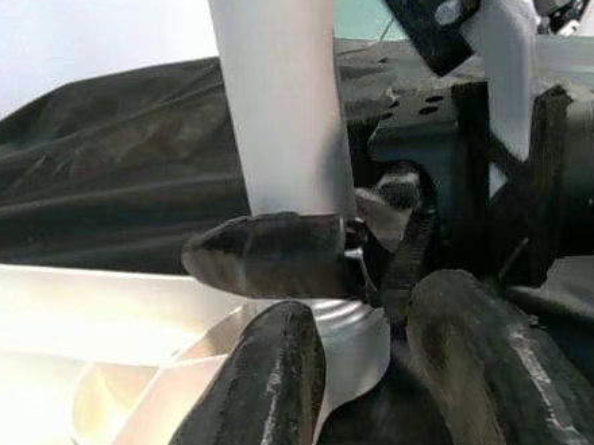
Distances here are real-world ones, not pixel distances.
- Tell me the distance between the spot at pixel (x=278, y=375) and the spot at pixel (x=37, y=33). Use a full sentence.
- In the real scene, the spot at pixel (x=278, y=375) and the spot at pixel (x=37, y=33) are separated by 63.8 cm, point to point.
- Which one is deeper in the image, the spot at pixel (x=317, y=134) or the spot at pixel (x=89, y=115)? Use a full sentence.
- In this photo, of the spot at pixel (x=89, y=115) and the spot at pixel (x=317, y=134), the more distant one is the spot at pixel (x=89, y=115).
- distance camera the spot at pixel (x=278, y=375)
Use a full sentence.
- Along the camera's viewing axis, the spot at pixel (x=278, y=375) is 7.2 cm out.
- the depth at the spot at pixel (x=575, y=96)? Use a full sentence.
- The estimated depth of the spot at pixel (x=575, y=96) from the camera is 16.9 cm.
